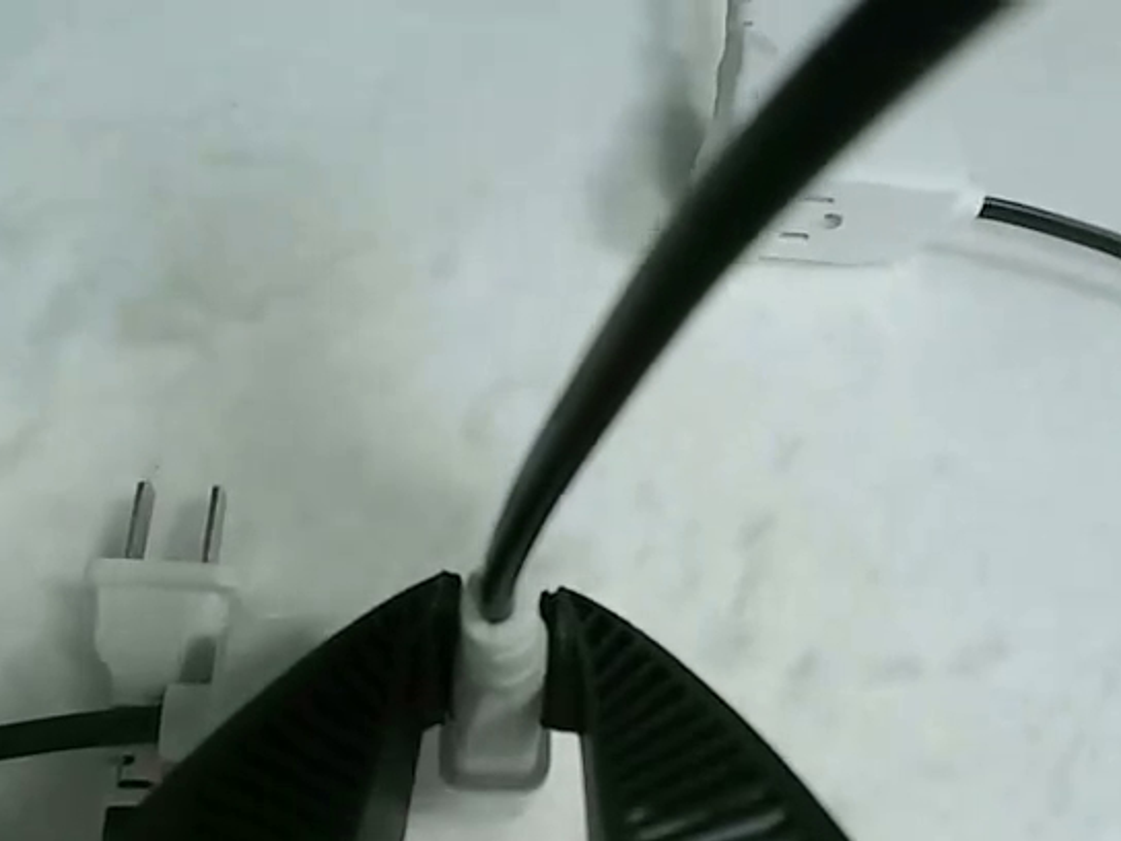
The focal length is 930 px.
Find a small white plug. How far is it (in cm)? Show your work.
Position in the image: (493, 736)
Edge pixels: (454, 683), (542, 683)
Apparent size = 542 − 454 = 88 px
Physical size ≈ 1.2 cm
Distance from the camera = focal length × physical size / apparent size = 930 × 1.2 / 88 = 12.7 cm
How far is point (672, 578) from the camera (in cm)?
17.5
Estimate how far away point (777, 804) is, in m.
0.091
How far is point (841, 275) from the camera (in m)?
0.203
